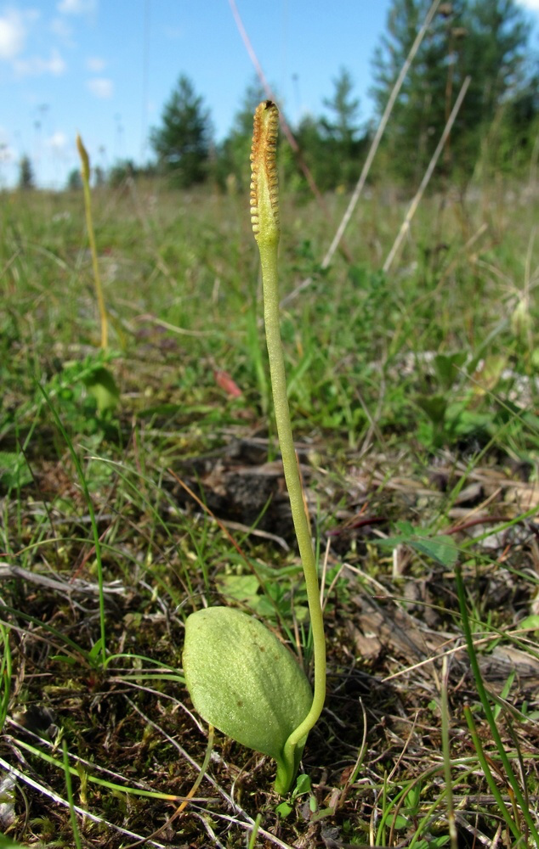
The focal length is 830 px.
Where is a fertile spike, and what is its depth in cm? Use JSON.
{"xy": [264, 175], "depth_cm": 17.6}
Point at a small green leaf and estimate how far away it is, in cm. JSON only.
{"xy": [244, 680], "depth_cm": 20.8}
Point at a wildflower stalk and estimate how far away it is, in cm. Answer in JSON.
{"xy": [281, 401], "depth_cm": 18.7}
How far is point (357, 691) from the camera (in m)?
0.250
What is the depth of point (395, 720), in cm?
24.0
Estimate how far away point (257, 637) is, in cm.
21.4
